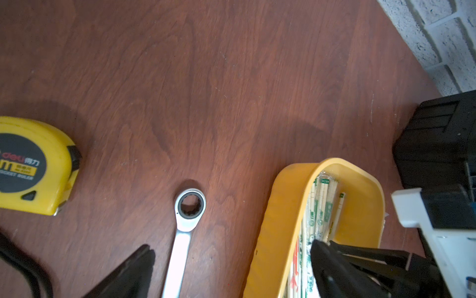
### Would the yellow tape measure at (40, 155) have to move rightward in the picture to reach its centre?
Yes

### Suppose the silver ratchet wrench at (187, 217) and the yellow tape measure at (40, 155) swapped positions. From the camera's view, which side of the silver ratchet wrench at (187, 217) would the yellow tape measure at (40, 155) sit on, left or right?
Right

